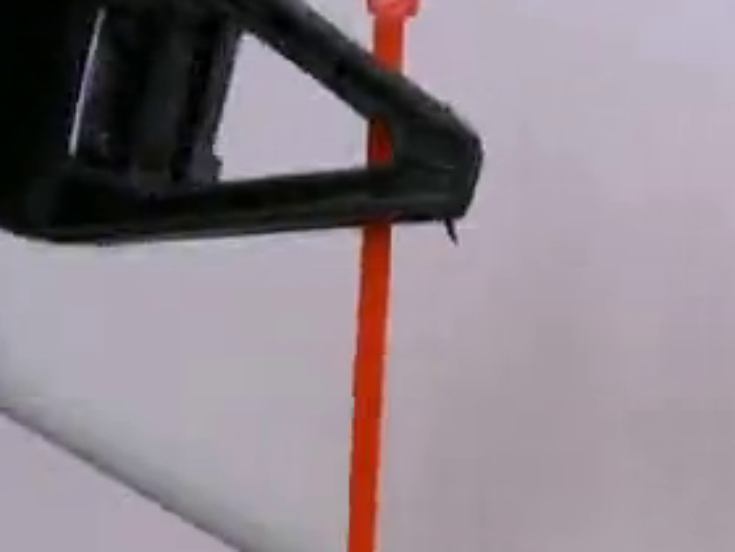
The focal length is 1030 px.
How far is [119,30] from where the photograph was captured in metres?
0.20

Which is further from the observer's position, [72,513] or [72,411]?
[72,411]

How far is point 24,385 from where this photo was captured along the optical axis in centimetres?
95.9

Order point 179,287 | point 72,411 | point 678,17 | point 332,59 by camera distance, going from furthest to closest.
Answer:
point 72,411
point 179,287
point 678,17
point 332,59

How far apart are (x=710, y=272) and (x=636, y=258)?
43mm

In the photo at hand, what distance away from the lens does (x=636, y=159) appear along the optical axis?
550 mm

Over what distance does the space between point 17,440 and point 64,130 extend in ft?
2.53

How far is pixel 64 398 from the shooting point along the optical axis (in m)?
0.93

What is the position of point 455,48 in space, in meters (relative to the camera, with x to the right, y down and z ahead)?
(0.052, -0.132, 0.608)

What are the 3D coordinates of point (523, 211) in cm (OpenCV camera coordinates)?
(9.2, -3.8, 60.1)

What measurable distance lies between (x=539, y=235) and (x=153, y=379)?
1.251 ft

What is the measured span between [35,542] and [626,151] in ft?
1.71

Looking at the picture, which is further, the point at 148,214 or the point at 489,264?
the point at 489,264

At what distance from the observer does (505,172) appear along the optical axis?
0.60m

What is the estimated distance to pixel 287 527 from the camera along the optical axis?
78.8 centimetres

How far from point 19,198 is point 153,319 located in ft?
2.08

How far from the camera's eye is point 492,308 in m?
0.63

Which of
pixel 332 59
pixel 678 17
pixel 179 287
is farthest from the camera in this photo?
pixel 179 287

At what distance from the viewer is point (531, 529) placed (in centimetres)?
64.6

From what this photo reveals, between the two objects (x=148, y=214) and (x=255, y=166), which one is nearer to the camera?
(x=148, y=214)

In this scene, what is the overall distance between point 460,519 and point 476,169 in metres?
0.52

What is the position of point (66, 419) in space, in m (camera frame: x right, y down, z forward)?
(-0.257, 0.125, 0.932)

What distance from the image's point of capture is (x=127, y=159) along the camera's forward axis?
208 millimetres
